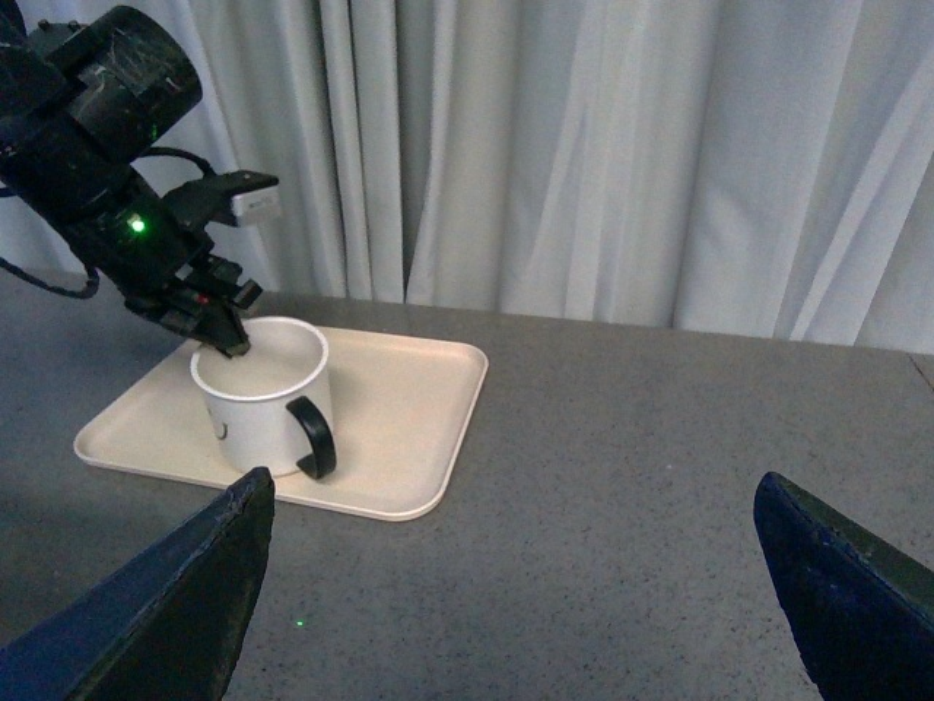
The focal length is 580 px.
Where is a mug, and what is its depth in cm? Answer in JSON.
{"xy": [280, 364], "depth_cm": 46.5}
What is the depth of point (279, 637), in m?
0.330
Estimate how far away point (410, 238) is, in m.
0.642
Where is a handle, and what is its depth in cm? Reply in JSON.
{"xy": [318, 463], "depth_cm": 40.6}
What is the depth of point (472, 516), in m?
0.405
